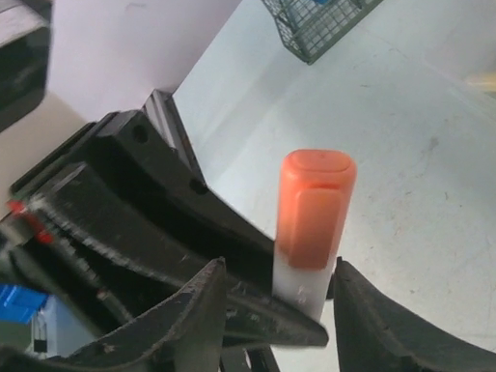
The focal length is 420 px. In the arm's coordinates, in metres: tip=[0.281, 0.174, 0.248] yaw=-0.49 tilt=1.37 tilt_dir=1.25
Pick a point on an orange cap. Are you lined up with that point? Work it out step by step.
Orange cap: pixel (318, 171)
Going straight down, the gripper lands at: (288, 269)
Offset right in the image ≈ 0.032 m
Offset up in the image ≈ 0.018 m
Image right, in the arm's axes = (cos(yaw), sin(yaw)) = (cos(-0.49), sin(-0.49)) = (0.882, -0.471)
Image up, in the arm's axes = (-sin(yaw), cos(yaw)) = (0.471, 0.882)
Move = offset right × image right + offset up × image up = 0.032 × (0.882, -0.471) + 0.018 × (0.471, 0.882) = (0.037, 0.001) m
Goal = tip + move = (0.281, 0.174) + (0.037, 0.001) = (0.318, 0.175) m
Length of the move = √(0.037² + 0.001²) = 0.037 m
Lined up (within 0.02 m)? 0.037 ≥ 0.02, so no
